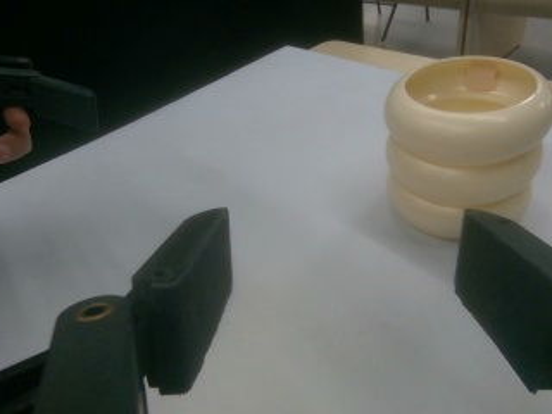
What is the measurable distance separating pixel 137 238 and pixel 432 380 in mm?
262

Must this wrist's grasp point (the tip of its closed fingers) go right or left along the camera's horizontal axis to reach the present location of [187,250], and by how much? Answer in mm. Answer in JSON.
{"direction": "left", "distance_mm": 37}

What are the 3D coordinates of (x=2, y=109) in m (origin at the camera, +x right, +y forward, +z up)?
(-0.163, 0.239, 0.059)

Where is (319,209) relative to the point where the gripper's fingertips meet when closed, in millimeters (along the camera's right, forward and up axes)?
(19, 209, 4)

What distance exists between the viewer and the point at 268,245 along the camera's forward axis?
0.302 metres

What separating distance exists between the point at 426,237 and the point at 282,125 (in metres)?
0.232

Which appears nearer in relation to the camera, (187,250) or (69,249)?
(187,250)

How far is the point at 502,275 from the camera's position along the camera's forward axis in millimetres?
77

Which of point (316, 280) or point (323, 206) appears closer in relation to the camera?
point (316, 280)

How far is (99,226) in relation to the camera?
0.369m

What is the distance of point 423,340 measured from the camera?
21.5 cm

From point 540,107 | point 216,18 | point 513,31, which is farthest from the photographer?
point 513,31

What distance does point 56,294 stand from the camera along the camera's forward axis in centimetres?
31.4

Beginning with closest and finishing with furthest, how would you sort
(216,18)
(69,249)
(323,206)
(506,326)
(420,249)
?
(506,326) < (420,249) < (323,206) < (69,249) < (216,18)

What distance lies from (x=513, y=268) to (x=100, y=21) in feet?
2.896

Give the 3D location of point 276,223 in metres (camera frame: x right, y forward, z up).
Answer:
(0.001, 0.320, -0.014)

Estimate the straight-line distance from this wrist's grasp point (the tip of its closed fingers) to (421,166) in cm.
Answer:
14.8

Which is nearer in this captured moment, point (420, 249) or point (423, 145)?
point (423, 145)

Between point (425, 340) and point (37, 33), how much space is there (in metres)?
0.815

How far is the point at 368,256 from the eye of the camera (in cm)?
27.2

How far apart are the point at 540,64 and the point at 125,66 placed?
73.14 inches

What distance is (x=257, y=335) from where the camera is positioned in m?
0.244

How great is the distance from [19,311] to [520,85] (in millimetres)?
403

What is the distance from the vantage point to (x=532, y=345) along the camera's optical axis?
6.8 cm

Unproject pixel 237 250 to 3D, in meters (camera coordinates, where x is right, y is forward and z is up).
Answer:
(-0.030, 0.306, -0.035)

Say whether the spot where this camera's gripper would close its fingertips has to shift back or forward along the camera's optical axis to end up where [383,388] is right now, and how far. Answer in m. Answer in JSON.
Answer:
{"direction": "forward", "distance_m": 0.090}

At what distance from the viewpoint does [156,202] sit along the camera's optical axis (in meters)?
0.378
